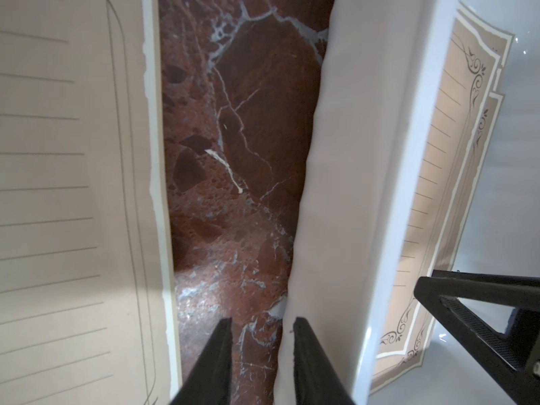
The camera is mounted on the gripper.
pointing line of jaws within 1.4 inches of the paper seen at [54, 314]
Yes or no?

no

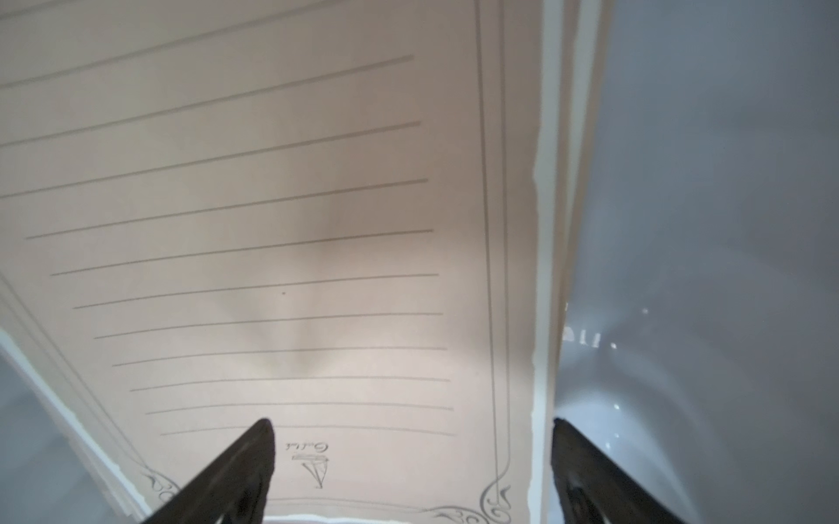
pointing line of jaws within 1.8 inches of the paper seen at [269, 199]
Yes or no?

no

